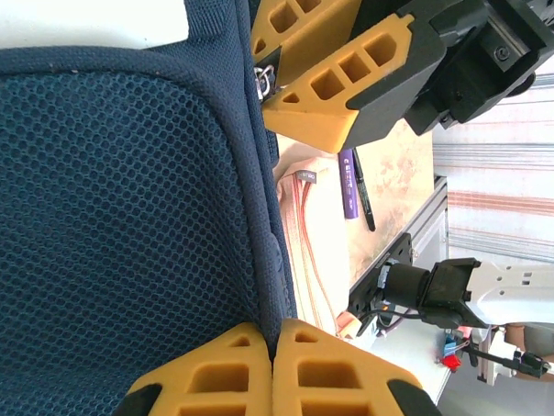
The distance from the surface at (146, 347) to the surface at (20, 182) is 52 millimetres.
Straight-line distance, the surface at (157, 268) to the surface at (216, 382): 33 millimetres.
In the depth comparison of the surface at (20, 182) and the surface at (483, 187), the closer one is the surface at (20, 182).
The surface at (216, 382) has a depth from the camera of 72 millimetres.
